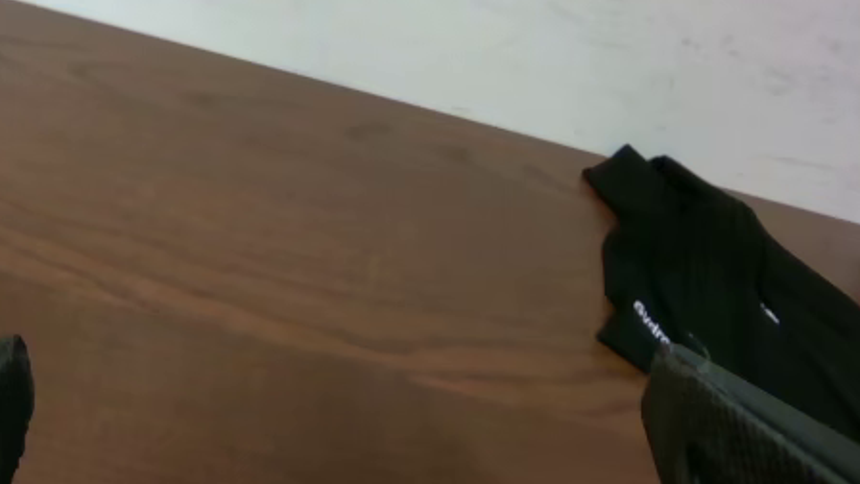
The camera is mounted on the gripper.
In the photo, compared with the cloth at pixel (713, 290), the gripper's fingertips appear lower.
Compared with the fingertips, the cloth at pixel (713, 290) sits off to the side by 10in to the right.
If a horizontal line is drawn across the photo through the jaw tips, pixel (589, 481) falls below it.
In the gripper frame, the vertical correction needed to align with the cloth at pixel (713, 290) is 7in down.
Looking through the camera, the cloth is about 17in away.
